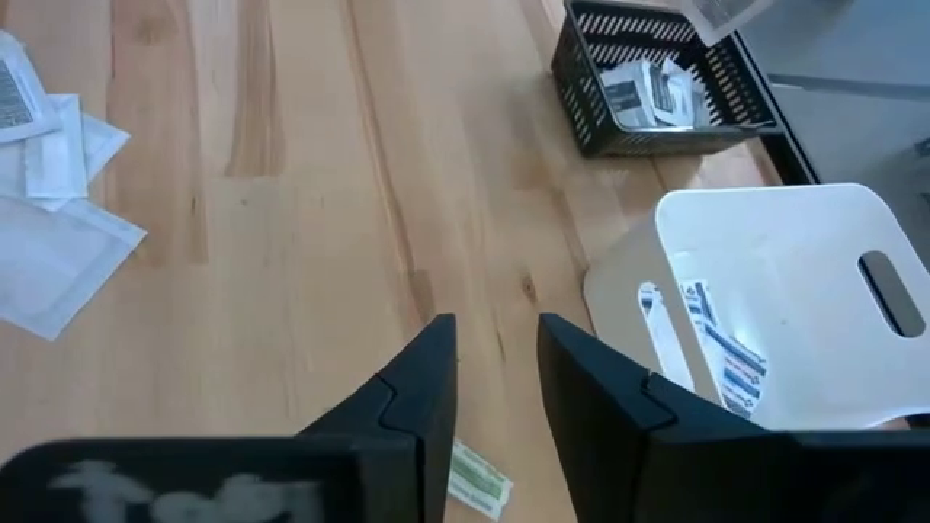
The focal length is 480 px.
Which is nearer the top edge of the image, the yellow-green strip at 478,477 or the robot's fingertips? The robot's fingertips.
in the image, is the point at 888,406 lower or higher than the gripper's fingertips Lower.
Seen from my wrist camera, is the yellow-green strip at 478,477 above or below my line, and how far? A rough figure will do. 128 millimetres down.
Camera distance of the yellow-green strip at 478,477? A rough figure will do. 234 millimetres.
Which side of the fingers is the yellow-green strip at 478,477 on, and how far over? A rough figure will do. 3 millimetres left.
